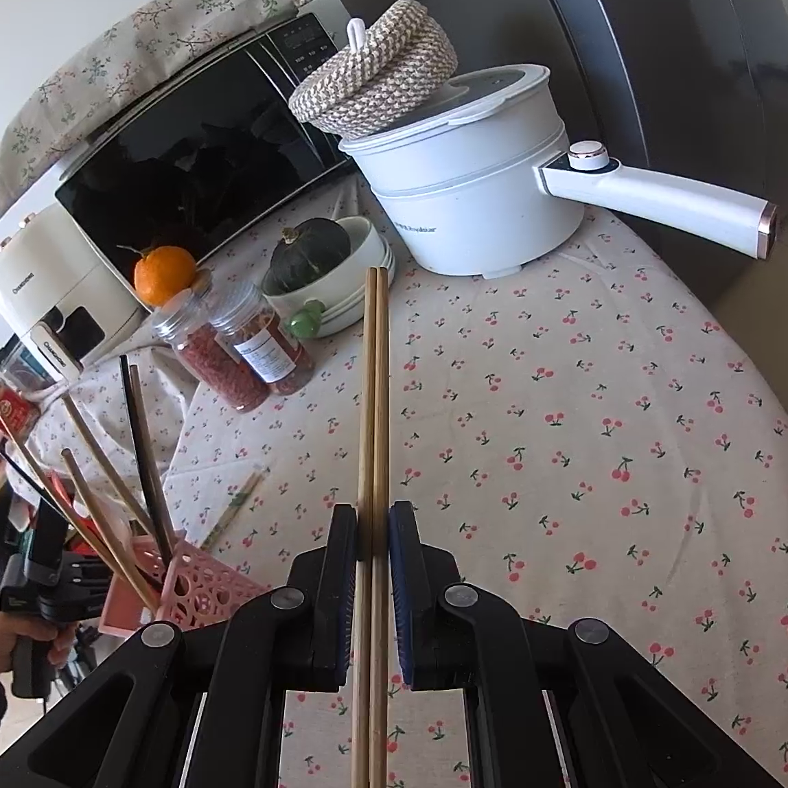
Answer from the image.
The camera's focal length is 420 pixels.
Operator: To put the pink utensil holder at (202, 589) dead centre, is aiming the camera a bit more to the left the correct fix?
Robot: yes
Operator: When the microwave at (209, 152) is dragged toward the photo's centre, which side of it trails, left or right?
Robot: left
Operator: Suppose the lens faces north horizontally: is the pink utensil holder at (202, 589) more to the west or east of the image centre?
Robot: west
